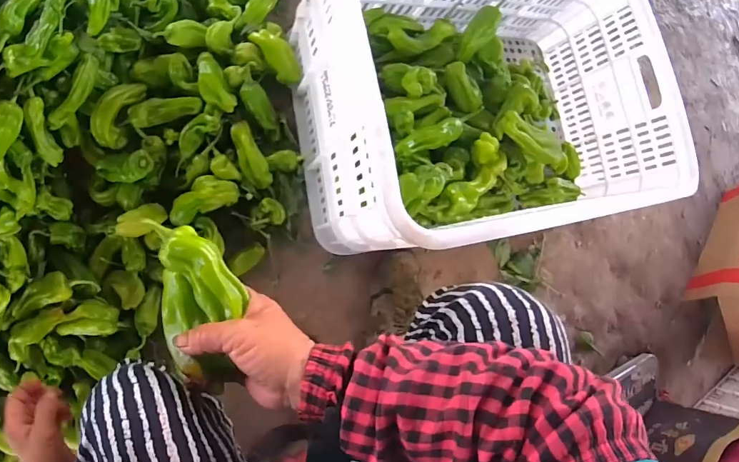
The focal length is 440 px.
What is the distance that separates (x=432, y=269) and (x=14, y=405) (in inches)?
26.28

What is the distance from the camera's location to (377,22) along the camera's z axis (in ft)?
2.250

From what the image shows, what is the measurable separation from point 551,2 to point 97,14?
0.776m

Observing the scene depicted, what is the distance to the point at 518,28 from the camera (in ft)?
2.665

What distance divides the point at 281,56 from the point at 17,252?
1.692 feet

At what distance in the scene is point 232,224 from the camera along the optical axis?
0.656m

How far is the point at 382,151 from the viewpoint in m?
0.399

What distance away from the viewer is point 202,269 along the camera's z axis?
29.9 centimetres

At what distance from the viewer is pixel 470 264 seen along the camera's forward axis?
2.701 feet

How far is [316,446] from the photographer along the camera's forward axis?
31.7 centimetres

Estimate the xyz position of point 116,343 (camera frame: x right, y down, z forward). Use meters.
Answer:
(-0.396, 0.183, 0.597)

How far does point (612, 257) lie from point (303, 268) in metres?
0.696

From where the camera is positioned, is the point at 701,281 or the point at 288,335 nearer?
the point at 288,335

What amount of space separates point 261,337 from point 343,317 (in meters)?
0.436

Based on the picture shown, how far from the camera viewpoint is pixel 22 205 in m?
0.472

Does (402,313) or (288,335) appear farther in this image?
(402,313)

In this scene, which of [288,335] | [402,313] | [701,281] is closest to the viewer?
[288,335]

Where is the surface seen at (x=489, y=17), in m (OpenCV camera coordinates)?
(0.212, -0.359, 0.665)

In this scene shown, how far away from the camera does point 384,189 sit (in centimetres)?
39.7

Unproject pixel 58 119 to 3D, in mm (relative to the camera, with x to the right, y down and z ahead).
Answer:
(-434, -158, 489)

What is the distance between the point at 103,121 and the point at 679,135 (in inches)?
36.97

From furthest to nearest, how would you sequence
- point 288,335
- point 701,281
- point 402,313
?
point 701,281 → point 402,313 → point 288,335
